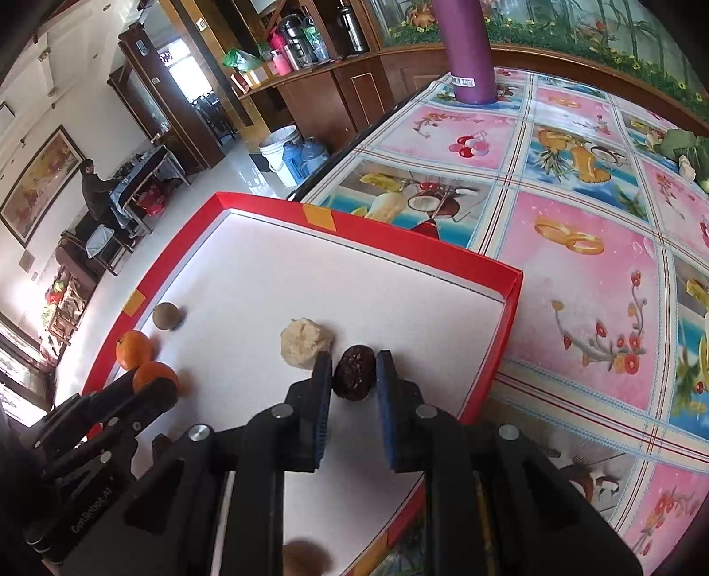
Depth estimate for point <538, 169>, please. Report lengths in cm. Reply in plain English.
Measured from the camera, point <538, 169> is 17.2 cm away.
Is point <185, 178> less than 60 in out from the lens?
no
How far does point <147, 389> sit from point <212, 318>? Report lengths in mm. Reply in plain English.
A string stretched from point <212, 318> to point <147, 389> would measure 74 mm.
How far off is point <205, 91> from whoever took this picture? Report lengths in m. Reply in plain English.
Along the camera's viewing axis, point <205, 91> is 3.032 m out.
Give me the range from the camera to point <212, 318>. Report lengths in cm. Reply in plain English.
Point <212, 318> lies at roughly 17.5 cm from the camera.
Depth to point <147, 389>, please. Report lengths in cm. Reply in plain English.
Point <147, 389> lies at roughly 11.1 cm from the camera.
